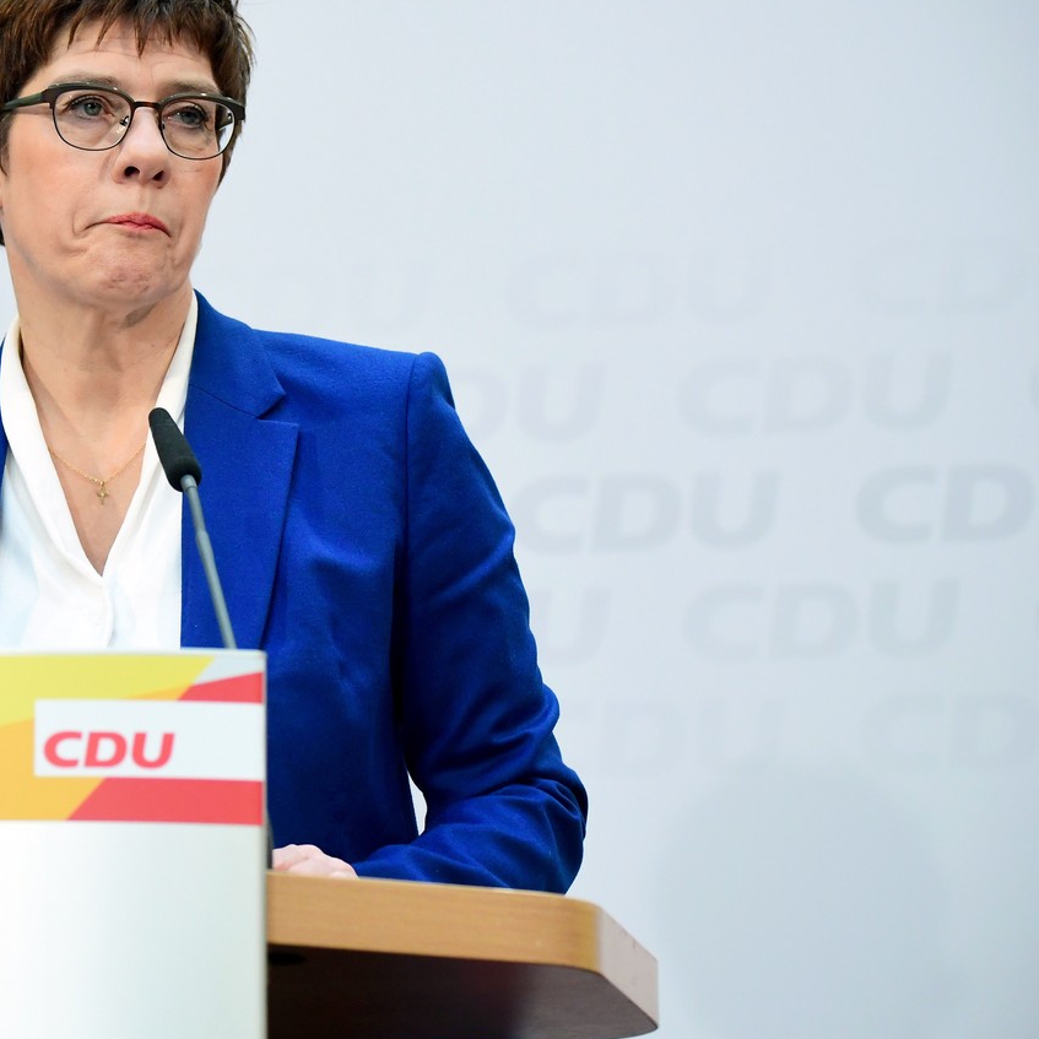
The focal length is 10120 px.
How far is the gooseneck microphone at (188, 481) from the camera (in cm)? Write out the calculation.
Edges: (154, 408), (235, 646)
Actual size across the view ~ 13.5 cm
Size in the image = sqrt((235 - 154)**2 + (646 - 408)**2) = 251 px
Depth = focal length * actual size / size in the image = 10120 * 13.5 / 251 = 544.3 cm
